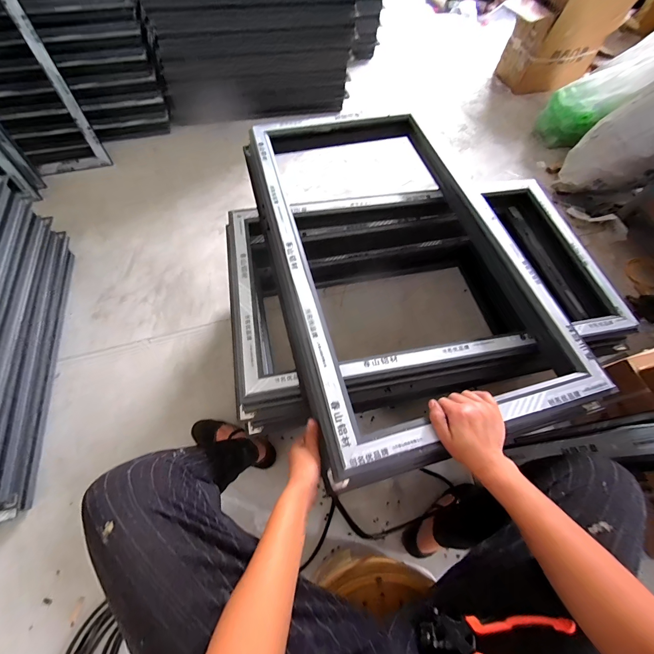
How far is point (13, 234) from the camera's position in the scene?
0.910 meters

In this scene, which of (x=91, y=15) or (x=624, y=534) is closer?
(x=624, y=534)

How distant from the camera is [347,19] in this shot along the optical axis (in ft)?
4.349

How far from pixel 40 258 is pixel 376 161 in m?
1.410

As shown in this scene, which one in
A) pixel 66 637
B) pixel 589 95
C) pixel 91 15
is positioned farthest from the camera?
pixel 589 95

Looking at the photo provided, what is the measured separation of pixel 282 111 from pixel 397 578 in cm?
199.3

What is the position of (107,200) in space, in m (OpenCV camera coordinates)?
(-0.954, -0.550, 1.308)

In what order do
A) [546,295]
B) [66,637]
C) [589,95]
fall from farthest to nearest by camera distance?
1. [589,95]
2. [66,637]
3. [546,295]

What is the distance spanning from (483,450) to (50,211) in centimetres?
168.3

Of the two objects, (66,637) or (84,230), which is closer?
(66,637)

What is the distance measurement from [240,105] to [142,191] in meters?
0.694

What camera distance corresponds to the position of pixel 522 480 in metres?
0.409

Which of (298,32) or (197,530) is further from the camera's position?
(298,32)

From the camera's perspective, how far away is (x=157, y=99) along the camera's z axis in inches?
56.57

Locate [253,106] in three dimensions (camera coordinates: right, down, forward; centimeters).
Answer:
(-38.8, -116.1, 158.8)

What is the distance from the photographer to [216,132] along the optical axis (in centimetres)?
156.9

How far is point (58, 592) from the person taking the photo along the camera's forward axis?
2.410ft

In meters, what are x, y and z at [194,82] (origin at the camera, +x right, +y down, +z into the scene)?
(-0.636, -1.171, 1.443)

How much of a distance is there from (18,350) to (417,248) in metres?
1.282

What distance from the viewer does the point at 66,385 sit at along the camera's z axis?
2.946 feet

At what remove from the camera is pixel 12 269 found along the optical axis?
0.889 metres

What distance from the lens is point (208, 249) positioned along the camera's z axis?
119.4 cm

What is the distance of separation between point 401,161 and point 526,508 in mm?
1472
